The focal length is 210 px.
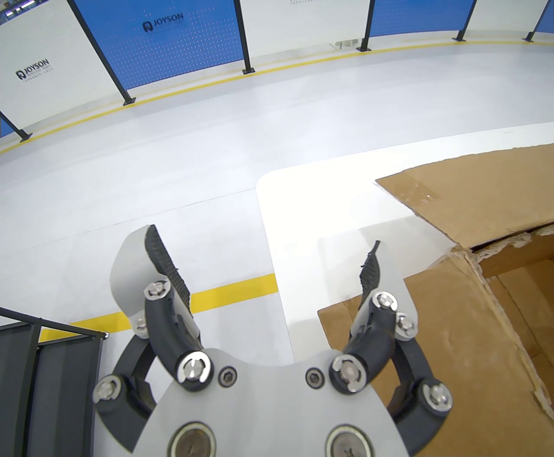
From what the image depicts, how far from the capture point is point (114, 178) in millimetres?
1538

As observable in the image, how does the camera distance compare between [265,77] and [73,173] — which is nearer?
[73,173]

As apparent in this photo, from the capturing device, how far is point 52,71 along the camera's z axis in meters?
1.847

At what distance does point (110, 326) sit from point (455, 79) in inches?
129.43

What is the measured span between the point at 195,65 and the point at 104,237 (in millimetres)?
2026

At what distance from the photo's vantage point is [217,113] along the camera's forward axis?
6.122 ft

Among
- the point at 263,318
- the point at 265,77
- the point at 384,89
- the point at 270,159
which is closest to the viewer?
the point at 263,318

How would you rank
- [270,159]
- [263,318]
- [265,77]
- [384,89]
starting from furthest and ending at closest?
[265,77], [384,89], [270,159], [263,318]

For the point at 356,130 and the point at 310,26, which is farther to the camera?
the point at 310,26

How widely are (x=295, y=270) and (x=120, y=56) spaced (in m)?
2.865

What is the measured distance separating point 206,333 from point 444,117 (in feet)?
7.249

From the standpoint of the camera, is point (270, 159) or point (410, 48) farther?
point (410, 48)

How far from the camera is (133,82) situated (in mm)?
2136

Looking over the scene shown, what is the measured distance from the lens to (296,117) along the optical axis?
1.687 meters

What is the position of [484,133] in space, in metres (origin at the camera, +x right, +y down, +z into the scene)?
(0.508, -0.230, 0.445)

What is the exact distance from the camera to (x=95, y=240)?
124.3 centimetres

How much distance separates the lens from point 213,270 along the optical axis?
106.4 centimetres

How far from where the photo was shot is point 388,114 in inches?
62.61

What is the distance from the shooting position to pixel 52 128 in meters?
2.188

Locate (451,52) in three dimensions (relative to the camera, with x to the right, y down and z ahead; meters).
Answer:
(2.135, -2.086, 2.139)

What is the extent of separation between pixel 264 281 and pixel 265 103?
1647 mm

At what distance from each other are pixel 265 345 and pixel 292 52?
281.4cm

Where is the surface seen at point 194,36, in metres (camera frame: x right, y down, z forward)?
(-0.724, -1.925, 1.923)
